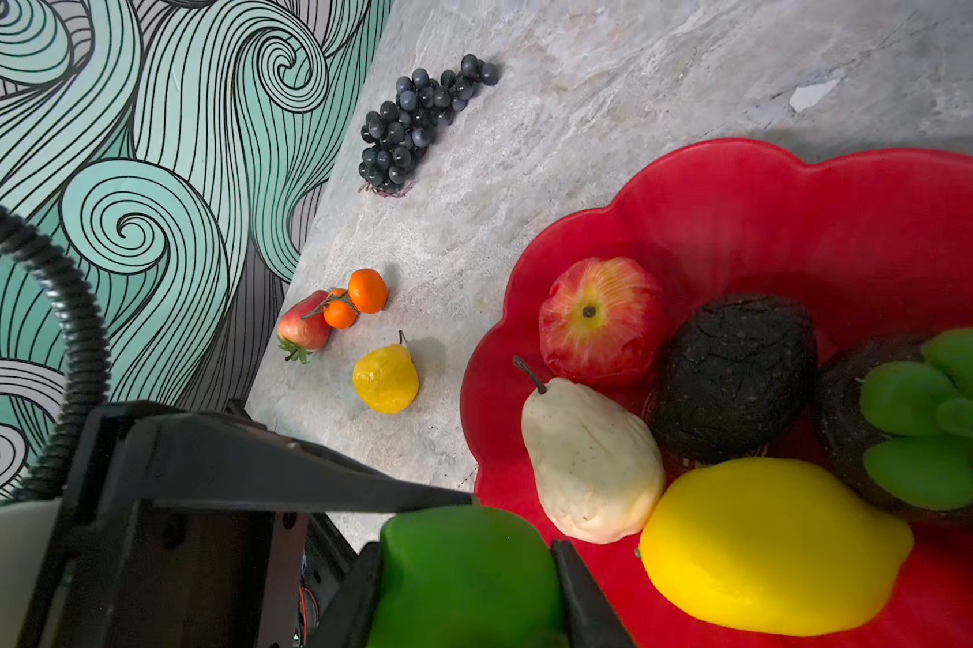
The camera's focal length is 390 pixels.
Q: what is distance of the lemon at (767, 551) to the camera
A: 138 millimeters.
Q: In this image, is the wrinkled beige plastic pear at (590, 445) narrower than 100 millimeters?
A: Yes.
Q: Give me the range from the camera to the wrinkled beige plastic pear at (590, 445).
A: 175 millimeters.
Q: So how far away from us is the red fruit bowl at (871, 234) in this picture?
A: 161 millimeters.
